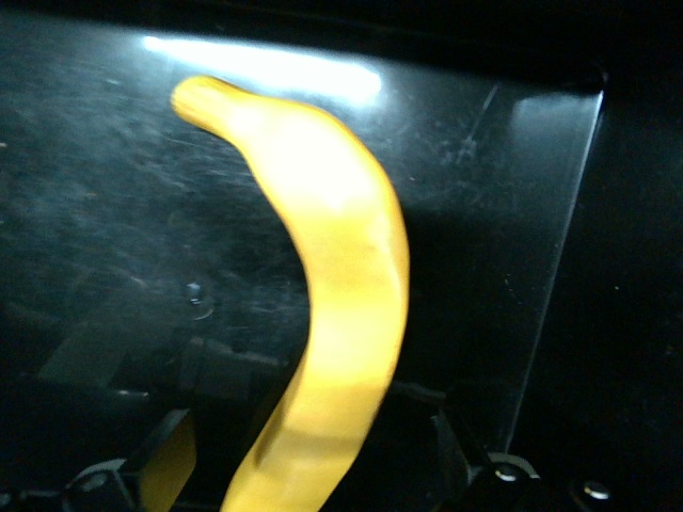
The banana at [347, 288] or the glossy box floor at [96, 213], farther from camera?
glossy box floor

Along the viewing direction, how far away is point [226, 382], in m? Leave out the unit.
0.182

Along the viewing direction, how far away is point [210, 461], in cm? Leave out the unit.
19.3

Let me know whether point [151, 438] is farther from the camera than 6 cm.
Yes.

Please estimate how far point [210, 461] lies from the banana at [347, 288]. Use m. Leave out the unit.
0.122

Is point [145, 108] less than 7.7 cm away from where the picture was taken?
No.

